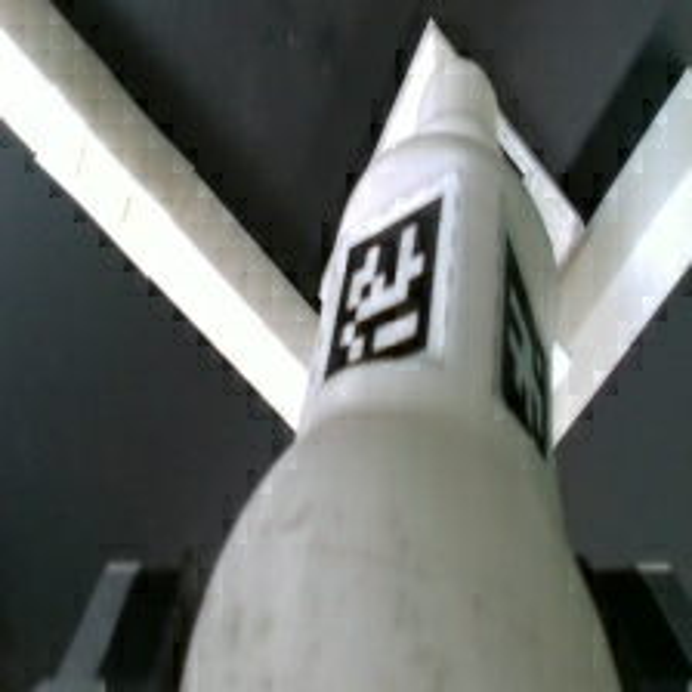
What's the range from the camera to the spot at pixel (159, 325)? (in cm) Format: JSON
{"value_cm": 25}
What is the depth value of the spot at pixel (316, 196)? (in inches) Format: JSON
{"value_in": 9}
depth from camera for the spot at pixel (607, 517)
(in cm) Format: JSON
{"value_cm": 28}
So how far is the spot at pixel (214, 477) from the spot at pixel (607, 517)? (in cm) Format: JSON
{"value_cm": 22}
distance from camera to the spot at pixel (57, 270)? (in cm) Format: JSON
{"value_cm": 25}
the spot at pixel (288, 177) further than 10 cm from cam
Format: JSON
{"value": true}
